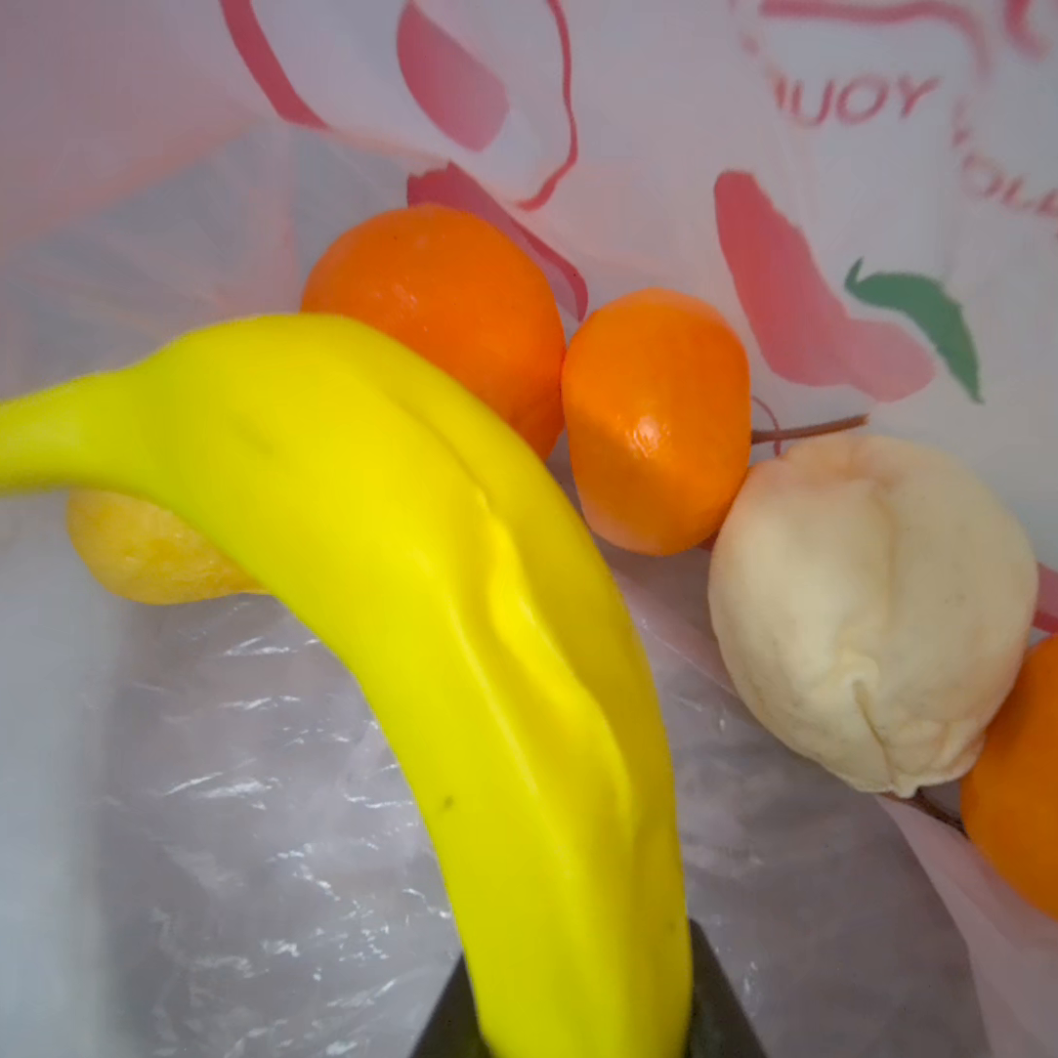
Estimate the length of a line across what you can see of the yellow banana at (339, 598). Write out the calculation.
True span ≈ 9.6 cm
Edge pixels: (145, 360), (686, 1024)
Apparent span = sqrt((686 - 145)^2 + (1024 - 360)^2) = 856 px
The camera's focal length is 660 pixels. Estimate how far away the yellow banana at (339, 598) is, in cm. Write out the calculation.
Distance = focal length * true span / apparent span = 660 * 9.6 / 856 = 7.4 cm
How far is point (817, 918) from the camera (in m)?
0.172
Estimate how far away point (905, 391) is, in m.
0.223
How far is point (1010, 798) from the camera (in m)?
0.140
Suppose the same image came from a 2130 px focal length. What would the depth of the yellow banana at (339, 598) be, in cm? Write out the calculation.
Distance = focal length * true span / apparent span = 2130 * 9.6 / 856 = 23.9 cm
